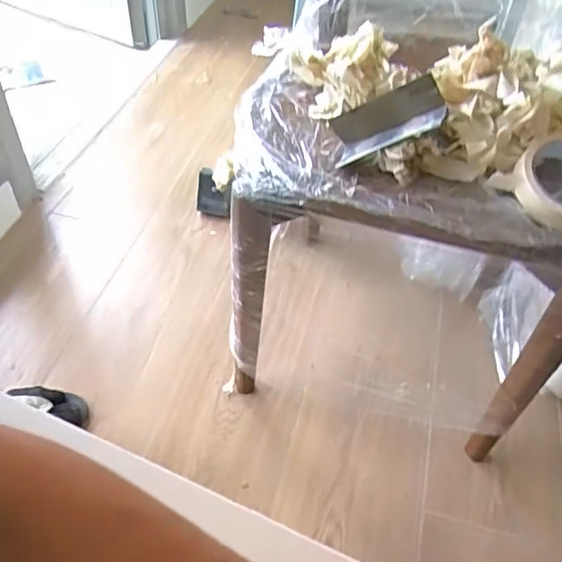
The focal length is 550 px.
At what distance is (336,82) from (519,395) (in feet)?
1.441

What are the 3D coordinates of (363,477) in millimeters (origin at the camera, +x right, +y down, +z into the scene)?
(120, 285, 797)

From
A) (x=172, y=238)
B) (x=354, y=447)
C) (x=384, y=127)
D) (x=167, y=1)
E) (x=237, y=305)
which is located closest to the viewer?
(x=384, y=127)

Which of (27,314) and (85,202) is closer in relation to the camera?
(27,314)

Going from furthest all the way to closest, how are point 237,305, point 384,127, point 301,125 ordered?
point 237,305 → point 301,125 → point 384,127

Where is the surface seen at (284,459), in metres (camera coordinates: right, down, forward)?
(0.005, 0.264, 0.811)

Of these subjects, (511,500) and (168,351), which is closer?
(511,500)

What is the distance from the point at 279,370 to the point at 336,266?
1.013 ft

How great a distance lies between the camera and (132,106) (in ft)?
4.593

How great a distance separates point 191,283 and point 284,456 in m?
0.391

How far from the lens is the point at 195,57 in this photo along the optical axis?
1.675 meters

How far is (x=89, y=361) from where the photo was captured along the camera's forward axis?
0.918 m

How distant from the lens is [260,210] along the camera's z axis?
0.582 meters

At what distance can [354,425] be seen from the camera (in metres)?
0.828

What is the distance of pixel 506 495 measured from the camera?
0.793 metres

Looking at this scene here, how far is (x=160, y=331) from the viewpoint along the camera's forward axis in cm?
96.4

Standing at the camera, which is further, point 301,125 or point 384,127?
point 301,125

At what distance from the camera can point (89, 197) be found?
1204 millimetres

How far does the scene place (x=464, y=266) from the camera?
1.003m

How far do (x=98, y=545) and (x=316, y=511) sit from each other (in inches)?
20.76

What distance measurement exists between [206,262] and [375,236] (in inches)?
13.63

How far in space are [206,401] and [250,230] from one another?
36.1 centimetres

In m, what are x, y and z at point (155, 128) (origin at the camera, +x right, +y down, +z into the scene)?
(-0.310, -0.378, 1.357)
